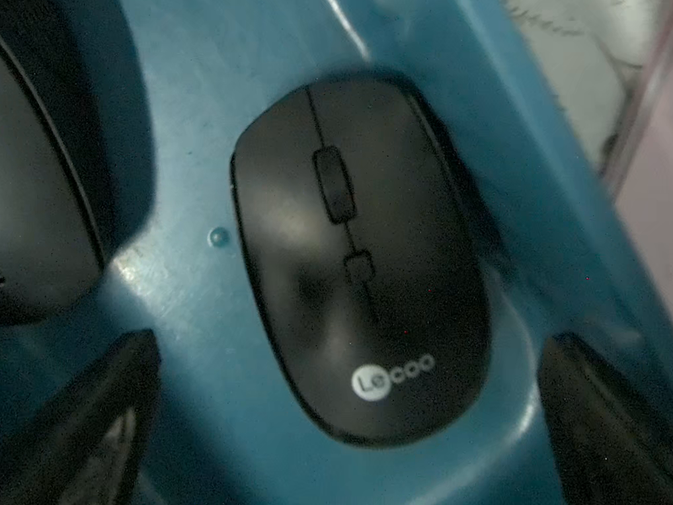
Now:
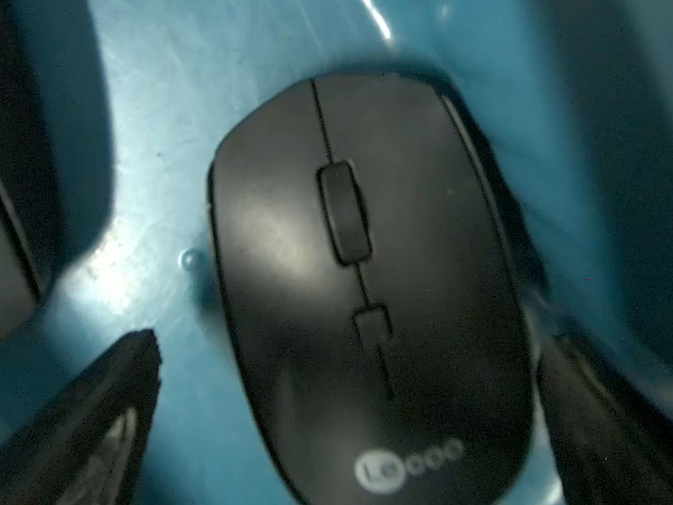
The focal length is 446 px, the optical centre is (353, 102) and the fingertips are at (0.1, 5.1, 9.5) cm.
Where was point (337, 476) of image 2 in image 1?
[338, 388]
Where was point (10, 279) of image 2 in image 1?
[82, 252]
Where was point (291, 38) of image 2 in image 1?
[289, 56]
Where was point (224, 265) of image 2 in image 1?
[246, 229]
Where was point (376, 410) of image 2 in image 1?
[365, 332]
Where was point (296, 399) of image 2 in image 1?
[304, 329]
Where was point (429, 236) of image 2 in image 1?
[400, 198]
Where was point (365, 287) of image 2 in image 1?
[353, 239]
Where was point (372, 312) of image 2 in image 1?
[359, 257]
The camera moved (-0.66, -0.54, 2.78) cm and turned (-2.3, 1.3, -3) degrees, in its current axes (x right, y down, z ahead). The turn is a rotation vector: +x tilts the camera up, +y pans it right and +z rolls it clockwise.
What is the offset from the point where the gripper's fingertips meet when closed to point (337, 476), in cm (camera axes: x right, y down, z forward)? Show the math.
In image 1: (338, 388)
Lens distortion: small
Without the rotation = (338, 388) rotated by (2.3, -1.3, 3) degrees = (314, 362)
Disparity in y = 362 - 476 = -114 px
Pixels from centre = 362 - 102 = 260 px
Depth = (focal length * move down - pixels from centre * move ahead) / disparity = (446 * (-0.54) - 260 * 2.78) / (-114) = (-240.84 - 722.8) / (-114) = -963.64 / (-114) = 8.5 cm
Right of the camera: about -0.3 cm
Down from the camera: about 6.6 cm
Offset = (right, down, depth) - fingertips = (-0.3, 6.6, 8.5) - (0.1, 5.1, 9.5) = (-0.4, 1.5, -1.0) cm
Would closing now pinch that exact spot? yes
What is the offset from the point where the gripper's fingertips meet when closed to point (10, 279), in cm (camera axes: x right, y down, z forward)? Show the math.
In image 1: (82, 252)
Lens distortion: small
Without the rotation = (82, 252) rotated by (2.3, -1.3, 3) degrees = (64, 220)
Disparity in y = 220 - 279 = -59 px
Pixels from centre = 220 - 102 = 118 px
Depth = (focal length * move down - pixels from centre * move ahead) / disparity = (446 * (-0.54) - 118 * 2.78) / (-59) = (-240.84 - 328.04) / (-59) = -568.88 / (-59) = 9.6 cm
Right of the camera: about -7.4 cm
Down from the camera: about 3.6 cm
Offset = (right, down, depth) - fingertips = (-7.4, 3.6, 9.6) - (0.1, 5.1, 9.5) = (-7.5, -1.5, 0.1) cm
Would closing now pinch that exact spot? no
